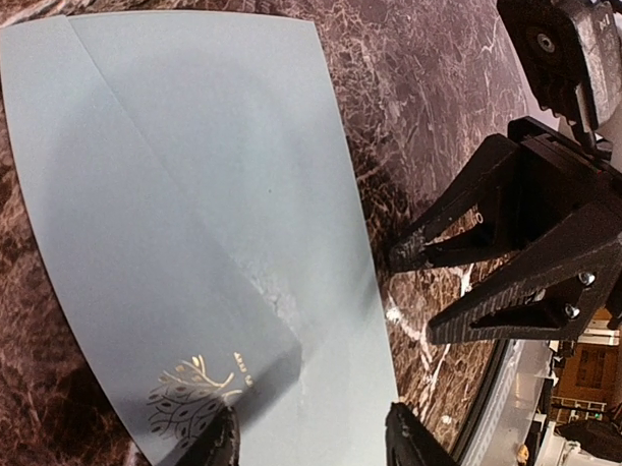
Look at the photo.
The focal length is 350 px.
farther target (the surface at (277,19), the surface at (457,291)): The surface at (457,291).
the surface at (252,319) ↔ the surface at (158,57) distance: 8.2 cm.
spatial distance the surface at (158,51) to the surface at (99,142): 3.1 cm.
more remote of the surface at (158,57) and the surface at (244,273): The surface at (244,273).
